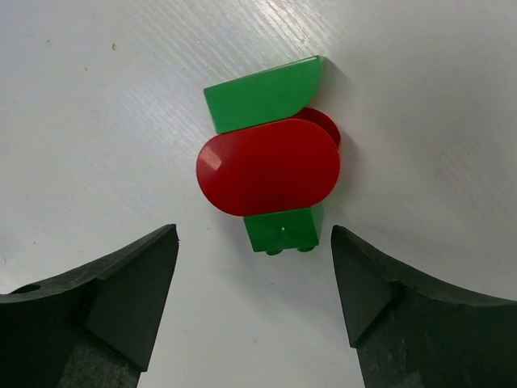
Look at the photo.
Query: Quick one: is the green lego near x=271, y=94 under 0.04 meters wide?
Result: yes
Query: How far does the green lego near x=271, y=94 lie from the point of view of this shot? Reply in plain English.
Result: 0.122 meters from the camera.
Query: Please, the length of the green lego near x=271, y=94? Reply in plain English.
Result: Estimated 0.044 meters.
